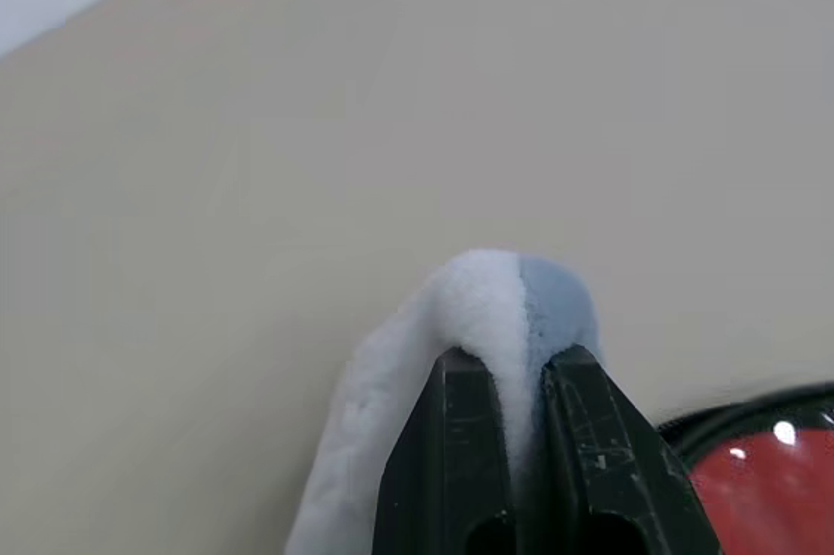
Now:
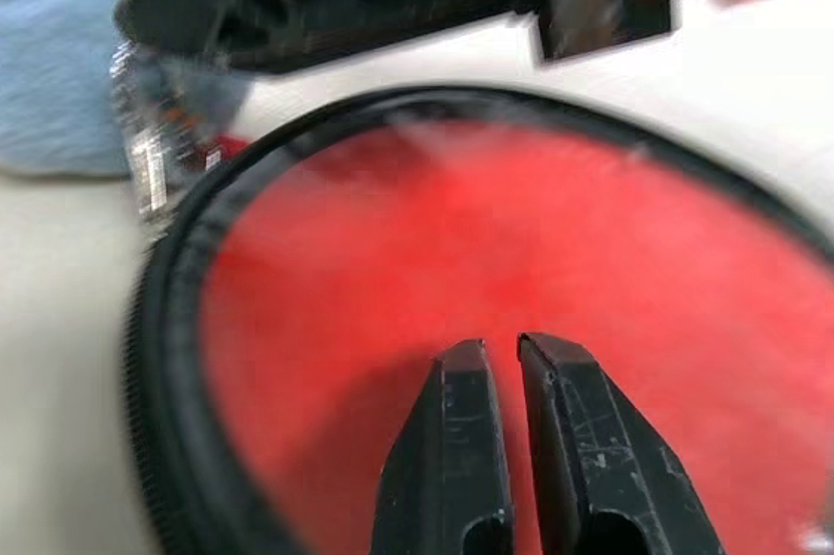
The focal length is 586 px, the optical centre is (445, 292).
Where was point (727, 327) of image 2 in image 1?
out of view
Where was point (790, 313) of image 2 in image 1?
out of view
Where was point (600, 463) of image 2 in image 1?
on the gripper
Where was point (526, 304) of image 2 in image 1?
out of view
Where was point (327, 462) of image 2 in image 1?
out of view
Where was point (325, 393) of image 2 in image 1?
out of view
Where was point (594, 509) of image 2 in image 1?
on the gripper
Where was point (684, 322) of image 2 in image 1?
out of view
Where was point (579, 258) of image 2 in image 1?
out of view
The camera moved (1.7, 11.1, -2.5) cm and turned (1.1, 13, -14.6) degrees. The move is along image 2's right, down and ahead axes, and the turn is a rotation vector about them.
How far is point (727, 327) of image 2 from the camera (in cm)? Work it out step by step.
Match in image 1: out of view, so can't triangulate
Depth by eye ≈ 14.4 cm
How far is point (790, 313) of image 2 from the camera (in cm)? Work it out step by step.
Match in image 1: out of view, so can't triangulate
Depth by eye ≈ 15.1 cm
